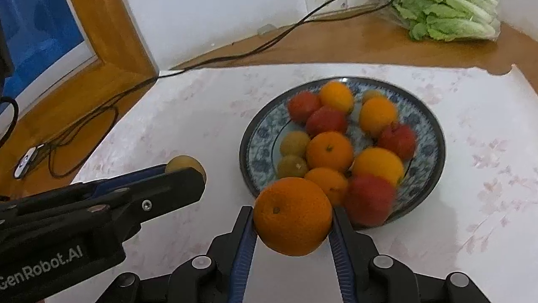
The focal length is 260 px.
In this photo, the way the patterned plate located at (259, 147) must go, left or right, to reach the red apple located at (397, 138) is right.
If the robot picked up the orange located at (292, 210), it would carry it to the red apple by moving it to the right in the frame.
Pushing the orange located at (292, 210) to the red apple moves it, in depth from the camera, farther
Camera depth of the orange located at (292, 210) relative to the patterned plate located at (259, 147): closer.
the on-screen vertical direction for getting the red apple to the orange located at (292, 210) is down
